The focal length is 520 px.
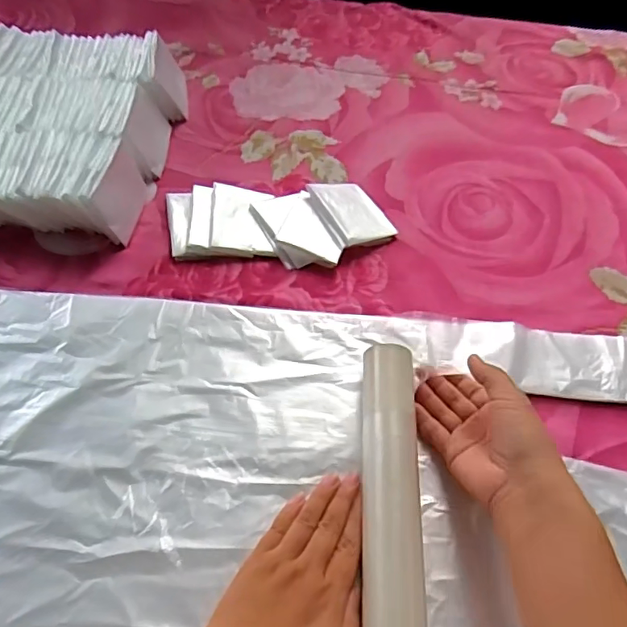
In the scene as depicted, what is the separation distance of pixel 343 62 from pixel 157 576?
62.5 cm

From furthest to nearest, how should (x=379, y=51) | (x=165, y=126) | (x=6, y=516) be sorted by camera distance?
(x=379, y=51) > (x=165, y=126) > (x=6, y=516)

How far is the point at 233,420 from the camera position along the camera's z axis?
0.404 metres

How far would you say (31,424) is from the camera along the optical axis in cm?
39.0

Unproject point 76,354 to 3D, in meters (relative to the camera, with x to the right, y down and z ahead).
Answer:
(-0.192, 0.033, 0.420)

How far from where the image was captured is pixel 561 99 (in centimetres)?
67.3

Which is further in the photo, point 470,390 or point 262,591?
point 470,390

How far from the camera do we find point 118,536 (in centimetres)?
35.3

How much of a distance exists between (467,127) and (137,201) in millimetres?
392

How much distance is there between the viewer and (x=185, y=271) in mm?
483

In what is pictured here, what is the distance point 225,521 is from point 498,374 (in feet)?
0.716

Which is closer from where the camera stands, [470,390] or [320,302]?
[470,390]

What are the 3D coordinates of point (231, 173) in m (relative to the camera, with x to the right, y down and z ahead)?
(-0.088, -0.150, 0.557)

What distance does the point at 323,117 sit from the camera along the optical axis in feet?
2.048

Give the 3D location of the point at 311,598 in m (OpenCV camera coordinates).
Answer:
(-0.001, 0.173, 0.315)

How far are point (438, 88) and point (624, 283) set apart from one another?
0.338m

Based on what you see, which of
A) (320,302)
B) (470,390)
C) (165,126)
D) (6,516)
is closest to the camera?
(6,516)

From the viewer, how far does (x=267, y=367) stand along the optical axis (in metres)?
0.431

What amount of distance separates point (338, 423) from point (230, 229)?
0.216 metres

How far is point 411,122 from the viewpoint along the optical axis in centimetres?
62.4

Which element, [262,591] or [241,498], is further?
[241,498]

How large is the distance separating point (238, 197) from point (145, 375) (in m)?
0.208

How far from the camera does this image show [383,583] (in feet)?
1.059
